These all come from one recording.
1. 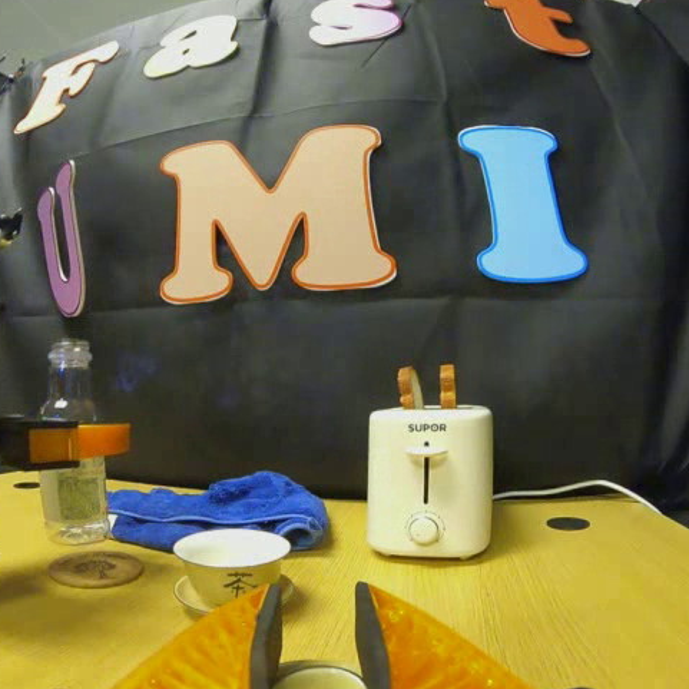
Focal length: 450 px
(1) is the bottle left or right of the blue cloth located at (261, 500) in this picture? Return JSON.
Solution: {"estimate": "left"}
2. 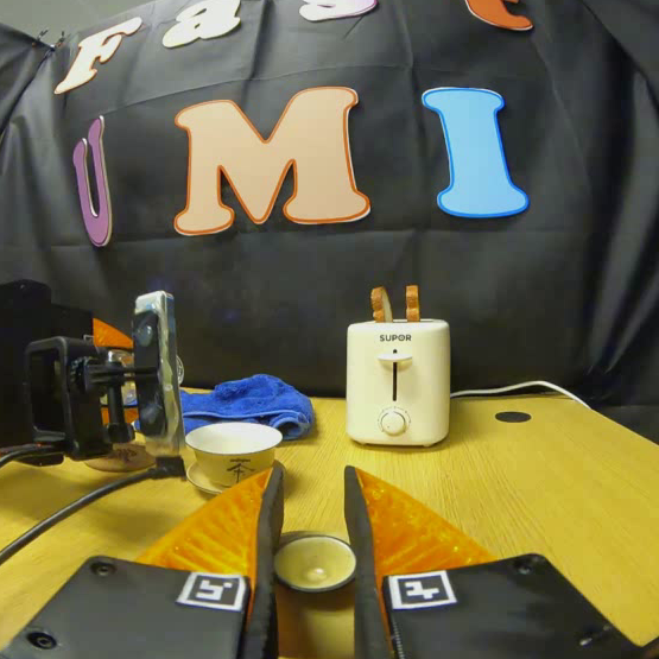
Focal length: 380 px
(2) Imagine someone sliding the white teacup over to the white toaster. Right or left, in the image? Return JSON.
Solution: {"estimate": "right"}
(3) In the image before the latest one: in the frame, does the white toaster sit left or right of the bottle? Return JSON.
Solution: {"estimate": "right"}
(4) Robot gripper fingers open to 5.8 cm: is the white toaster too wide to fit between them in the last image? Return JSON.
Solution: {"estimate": true}
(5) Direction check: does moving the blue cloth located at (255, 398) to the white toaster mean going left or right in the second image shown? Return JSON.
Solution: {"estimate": "right"}
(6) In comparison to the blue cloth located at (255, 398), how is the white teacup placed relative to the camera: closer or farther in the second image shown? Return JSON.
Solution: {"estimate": "closer"}
